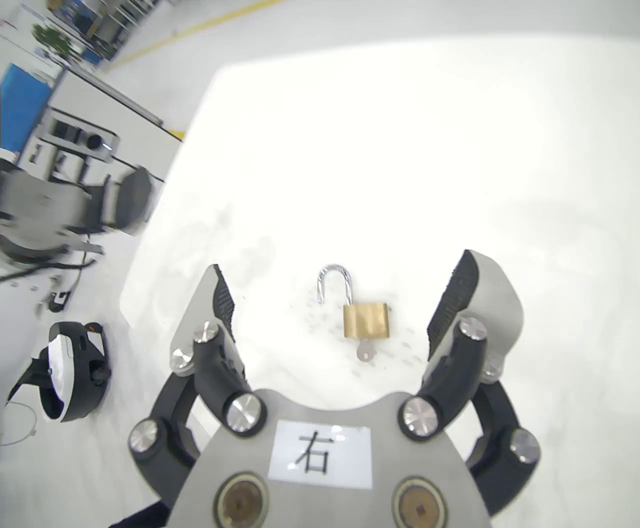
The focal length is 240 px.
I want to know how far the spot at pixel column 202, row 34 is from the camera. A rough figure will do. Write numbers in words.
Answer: Two hundred fifty-nine centimetres
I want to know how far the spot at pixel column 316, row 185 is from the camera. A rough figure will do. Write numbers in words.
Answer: Thirty-one centimetres
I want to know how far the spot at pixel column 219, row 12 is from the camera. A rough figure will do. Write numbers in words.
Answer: Two hundred fifty-two centimetres
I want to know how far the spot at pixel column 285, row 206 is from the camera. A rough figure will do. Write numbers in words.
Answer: Thirty-three centimetres
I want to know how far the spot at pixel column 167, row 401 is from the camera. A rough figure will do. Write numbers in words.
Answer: Seven centimetres
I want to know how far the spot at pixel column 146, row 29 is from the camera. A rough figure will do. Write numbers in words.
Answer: Three hundred ninety centimetres
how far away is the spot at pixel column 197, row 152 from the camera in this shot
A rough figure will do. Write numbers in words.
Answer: Forty-eight centimetres
